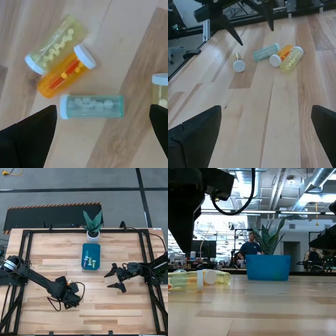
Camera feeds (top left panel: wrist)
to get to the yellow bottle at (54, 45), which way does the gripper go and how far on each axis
left by 4.9 centimeters, up by 4.1 centimeters, forward by 6.7 centimeters
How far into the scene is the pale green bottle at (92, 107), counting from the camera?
15.7 centimeters
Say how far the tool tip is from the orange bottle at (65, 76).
6.7 centimeters
